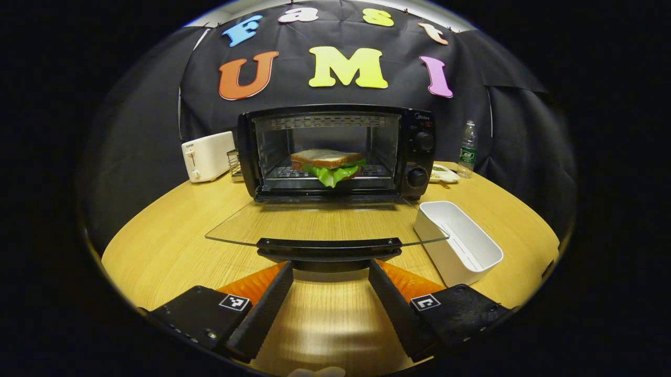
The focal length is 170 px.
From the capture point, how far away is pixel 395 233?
0.22 meters

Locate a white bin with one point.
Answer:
[458, 241]

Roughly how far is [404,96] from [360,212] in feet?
1.96

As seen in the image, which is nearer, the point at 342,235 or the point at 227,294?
the point at 227,294

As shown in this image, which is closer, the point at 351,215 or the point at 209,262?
the point at 209,262

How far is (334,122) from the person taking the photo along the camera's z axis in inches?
9.23

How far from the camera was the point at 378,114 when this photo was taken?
0.22 meters

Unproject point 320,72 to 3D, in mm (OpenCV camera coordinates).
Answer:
(-50, -534, 491)

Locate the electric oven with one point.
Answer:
(335, 152)

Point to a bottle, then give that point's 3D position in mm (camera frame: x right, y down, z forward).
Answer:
[467, 149], at (390, -143, 356)

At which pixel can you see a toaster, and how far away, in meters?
(207, 155), 0.369 meters

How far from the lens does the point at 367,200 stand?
10.99 inches

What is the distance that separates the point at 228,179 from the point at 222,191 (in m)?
0.08

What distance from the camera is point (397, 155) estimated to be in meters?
0.24

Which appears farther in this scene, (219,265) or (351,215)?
(351,215)

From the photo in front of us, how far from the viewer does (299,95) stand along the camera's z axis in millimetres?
525

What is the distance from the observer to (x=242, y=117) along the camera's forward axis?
8.20 inches

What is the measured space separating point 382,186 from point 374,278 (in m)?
0.19

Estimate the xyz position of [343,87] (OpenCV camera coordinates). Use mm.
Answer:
(37, -457, 518)

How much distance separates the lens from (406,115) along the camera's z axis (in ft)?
0.67

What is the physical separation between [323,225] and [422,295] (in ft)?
0.59

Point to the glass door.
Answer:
(325, 222)
